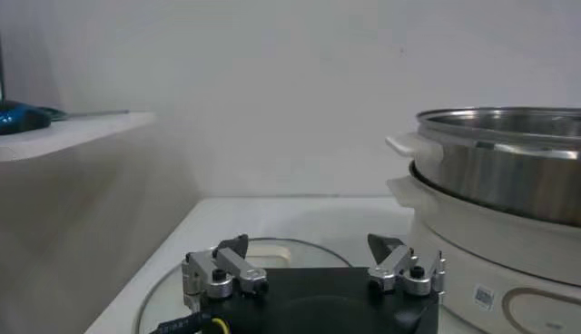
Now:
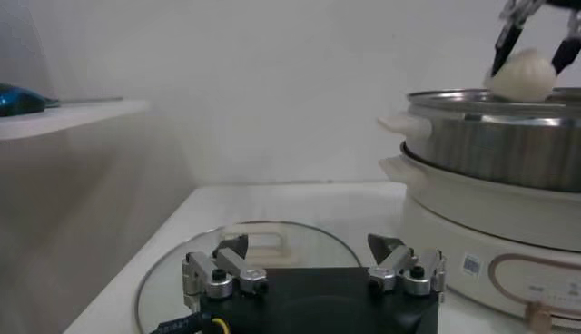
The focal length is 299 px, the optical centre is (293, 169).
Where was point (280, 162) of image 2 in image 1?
[284, 176]
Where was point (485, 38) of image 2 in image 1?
[494, 54]
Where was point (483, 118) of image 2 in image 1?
[496, 147]
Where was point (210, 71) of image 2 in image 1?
[216, 84]
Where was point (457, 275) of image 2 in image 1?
[468, 306]
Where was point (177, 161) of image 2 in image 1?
[181, 173]
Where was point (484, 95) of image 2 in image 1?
[496, 114]
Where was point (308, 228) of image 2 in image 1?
[312, 247]
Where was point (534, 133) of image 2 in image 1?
[549, 165]
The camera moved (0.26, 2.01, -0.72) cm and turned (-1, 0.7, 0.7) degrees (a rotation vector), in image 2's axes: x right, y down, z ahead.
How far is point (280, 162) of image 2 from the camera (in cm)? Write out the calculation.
In image 1: (284, 176)
Lens distortion: small
With the camera's turn undone = (284, 176) rotated by (1, -0.7, -0.7) degrees = (280, 171)
Shift in y = 171 - 162 = 9 px, too small to triangulate
Depth by eye ≈ 70.9 cm
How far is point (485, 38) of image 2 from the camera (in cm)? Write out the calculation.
In image 1: (494, 54)
Lens distortion: small
With the camera's turn undone = (494, 54) rotated by (1, -0.7, -0.7) degrees = (489, 46)
Shift in y = 46 - 38 = 8 px, too small to triangulate
Depth by eye ≈ 62.0 cm
